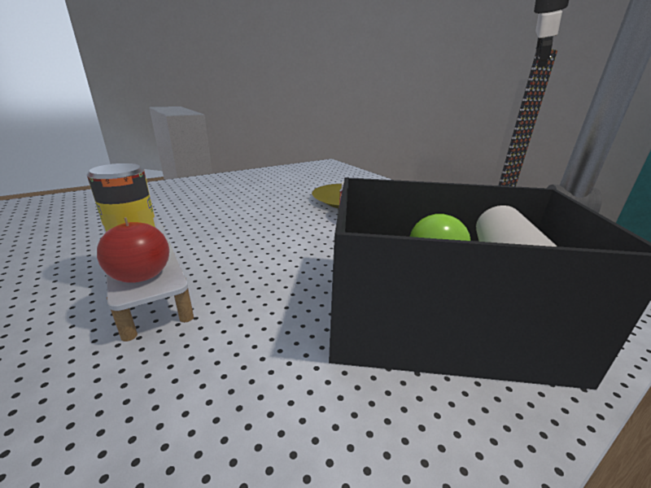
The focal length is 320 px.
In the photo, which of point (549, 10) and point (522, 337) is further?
point (549, 10)

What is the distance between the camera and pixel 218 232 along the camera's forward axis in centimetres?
69.2

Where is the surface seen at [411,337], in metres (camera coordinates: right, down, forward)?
(0.094, 0.103, 0.351)

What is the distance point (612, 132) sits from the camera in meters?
0.536

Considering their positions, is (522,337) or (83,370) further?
(83,370)

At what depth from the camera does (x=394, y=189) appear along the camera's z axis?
1.561 ft

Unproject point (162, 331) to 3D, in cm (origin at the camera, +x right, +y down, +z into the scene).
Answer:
(-21.4, 11.5, 42.1)

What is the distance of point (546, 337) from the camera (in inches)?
13.11

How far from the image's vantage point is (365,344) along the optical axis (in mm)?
362

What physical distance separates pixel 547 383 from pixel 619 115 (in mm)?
462

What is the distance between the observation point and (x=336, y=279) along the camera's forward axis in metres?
0.326

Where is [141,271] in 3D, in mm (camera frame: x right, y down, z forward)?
(-217, 32, 380)

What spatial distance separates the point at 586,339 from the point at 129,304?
1.628 feet

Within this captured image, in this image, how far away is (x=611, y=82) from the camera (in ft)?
1.677

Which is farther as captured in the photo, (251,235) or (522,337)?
(251,235)

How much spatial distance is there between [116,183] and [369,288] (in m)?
0.342

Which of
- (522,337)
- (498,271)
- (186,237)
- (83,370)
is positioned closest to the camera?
(498,271)

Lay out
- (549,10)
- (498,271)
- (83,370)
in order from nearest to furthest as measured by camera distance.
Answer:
(498,271)
(83,370)
(549,10)

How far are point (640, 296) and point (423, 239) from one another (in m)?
0.210

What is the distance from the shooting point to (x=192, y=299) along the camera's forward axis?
1.582ft

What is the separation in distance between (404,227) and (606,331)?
26.5 centimetres

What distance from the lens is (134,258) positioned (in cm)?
37.0

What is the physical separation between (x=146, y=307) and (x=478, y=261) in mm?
441
